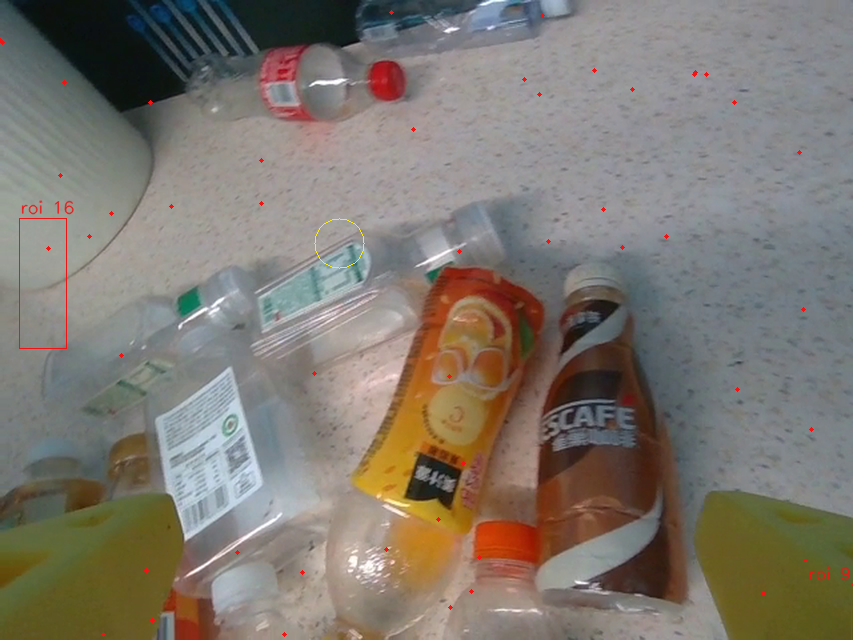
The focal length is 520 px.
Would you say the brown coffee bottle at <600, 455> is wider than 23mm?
yes
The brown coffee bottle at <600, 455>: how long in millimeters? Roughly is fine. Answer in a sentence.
The actual length of the brown coffee bottle at <600, 455> is close to 160mm.
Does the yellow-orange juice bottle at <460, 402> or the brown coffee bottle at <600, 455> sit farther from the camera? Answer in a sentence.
Between the yellow-orange juice bottle at <460, 402> and the brown coffee bottle at <600, 455>, the one lying at greater depth is the yellow-orange juice bottle.
